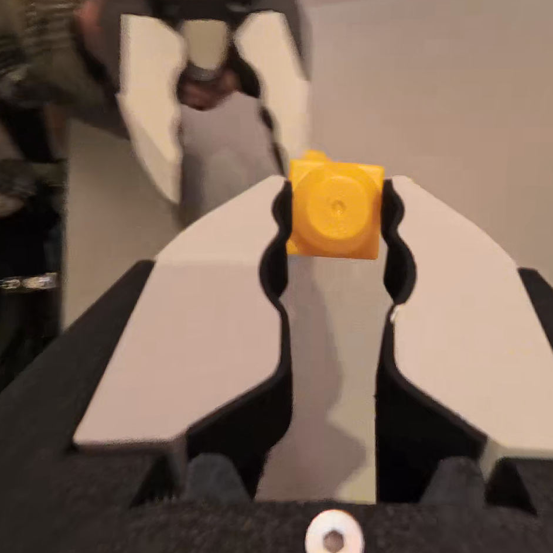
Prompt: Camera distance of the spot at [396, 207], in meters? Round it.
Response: 0.11 m

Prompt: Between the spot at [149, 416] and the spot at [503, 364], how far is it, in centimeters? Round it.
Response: 5 cm

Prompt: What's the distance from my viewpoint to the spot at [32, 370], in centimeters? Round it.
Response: 8 cm

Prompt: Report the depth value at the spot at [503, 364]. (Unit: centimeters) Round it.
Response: 7 cm

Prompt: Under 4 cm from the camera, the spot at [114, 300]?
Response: nope

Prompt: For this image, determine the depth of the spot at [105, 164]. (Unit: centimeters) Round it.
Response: 41 cm

